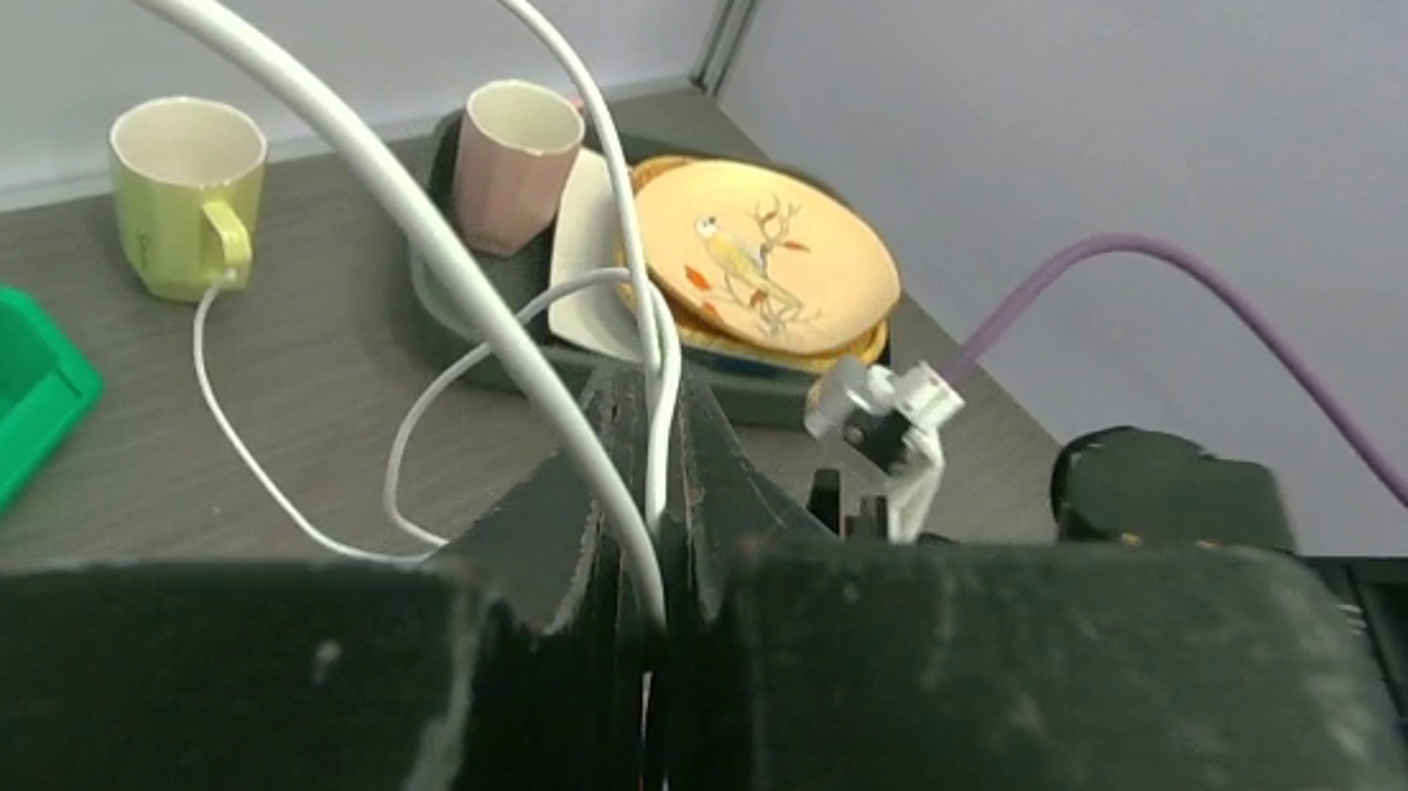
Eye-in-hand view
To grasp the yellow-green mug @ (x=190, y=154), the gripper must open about 0.077m.
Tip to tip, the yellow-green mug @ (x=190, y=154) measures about 0.123m.
